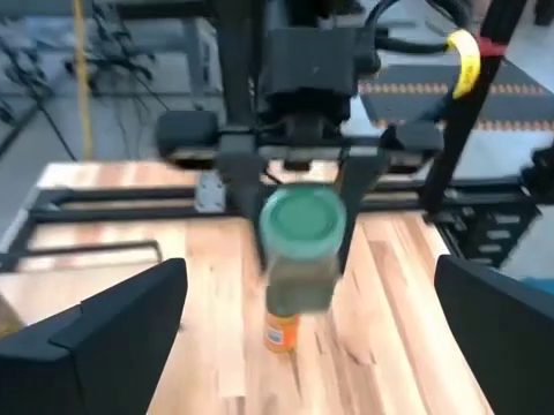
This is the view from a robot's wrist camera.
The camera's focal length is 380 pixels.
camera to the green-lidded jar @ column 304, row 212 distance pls 0.20 meters from the camera.
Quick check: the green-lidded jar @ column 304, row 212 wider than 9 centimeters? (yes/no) No
